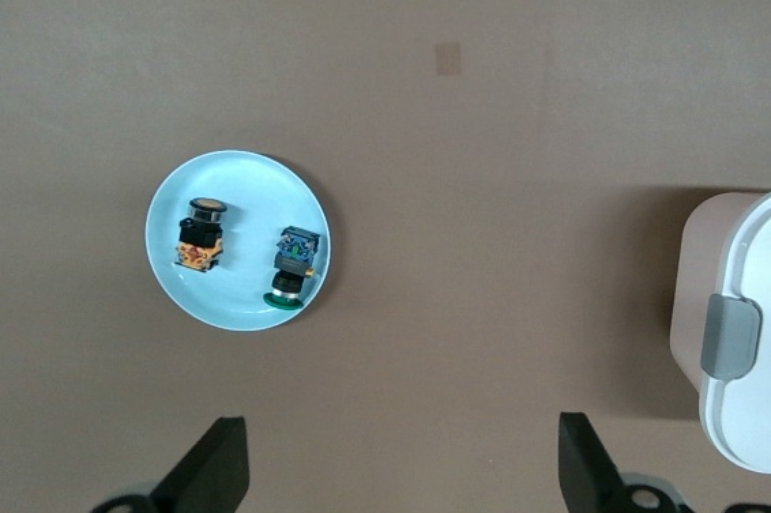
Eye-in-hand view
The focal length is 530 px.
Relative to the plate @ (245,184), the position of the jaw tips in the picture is lower.
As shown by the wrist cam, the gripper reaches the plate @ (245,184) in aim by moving up.
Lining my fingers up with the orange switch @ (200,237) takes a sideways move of 224 mm to the left.
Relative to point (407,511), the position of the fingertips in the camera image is higher.
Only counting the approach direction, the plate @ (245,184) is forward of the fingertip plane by 375 mm.
